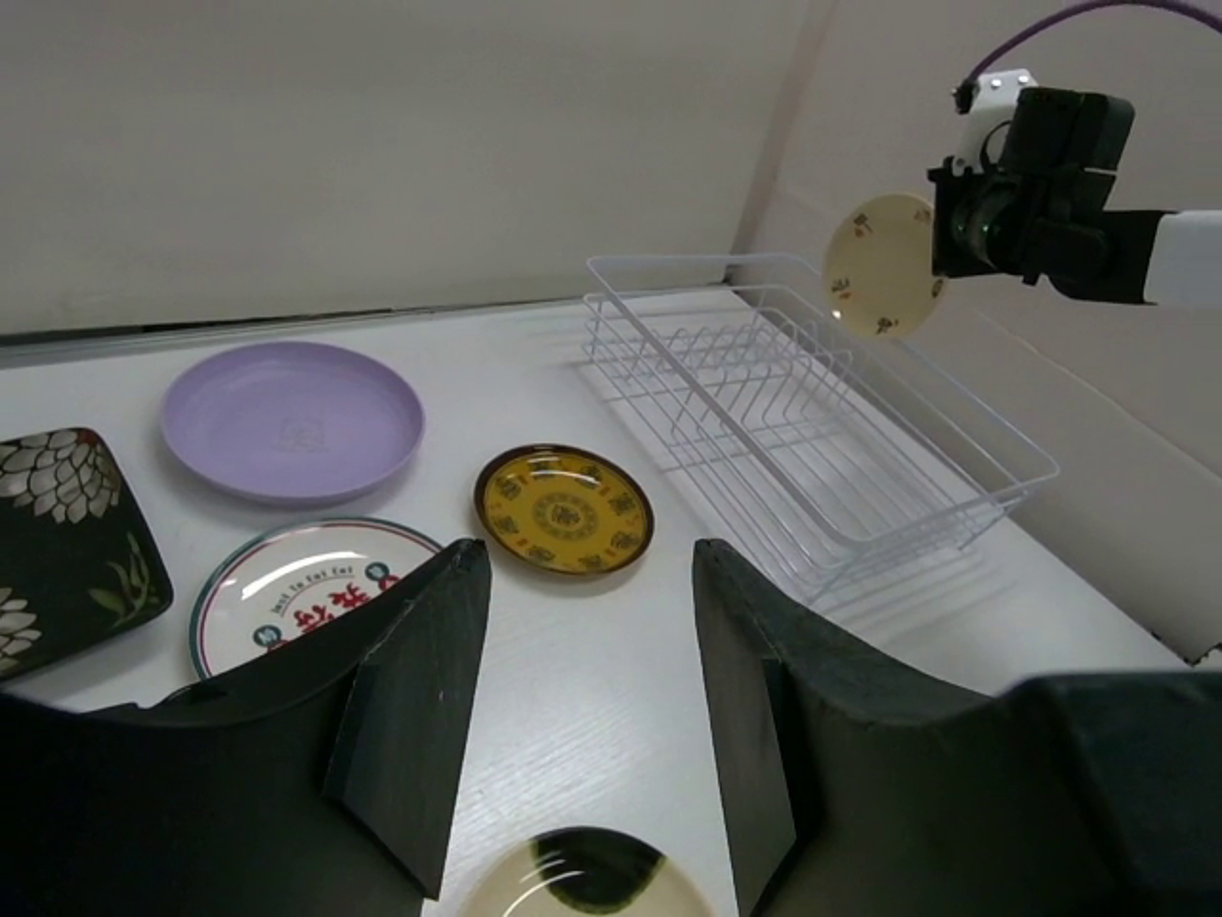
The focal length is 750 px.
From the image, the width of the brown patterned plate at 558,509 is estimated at 6 in.
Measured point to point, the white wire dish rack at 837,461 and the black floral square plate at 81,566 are 26 in apart.
